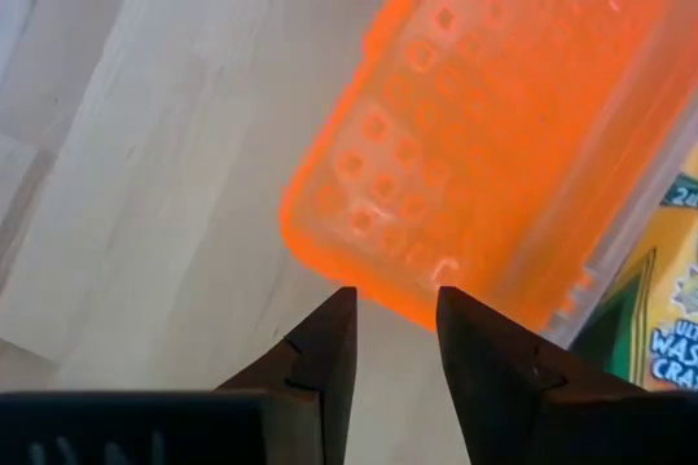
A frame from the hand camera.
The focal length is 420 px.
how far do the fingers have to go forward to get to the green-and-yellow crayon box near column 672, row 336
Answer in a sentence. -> The green-and-yellow crayon box near column 672, row 336 lies ahead of the gripper tips, along the gripper axis, by 8.9 cm.
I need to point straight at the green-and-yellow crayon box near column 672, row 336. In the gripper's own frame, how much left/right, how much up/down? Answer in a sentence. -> It's 15.3 cm to the right and 6.6 cm down in the gripper's frame.
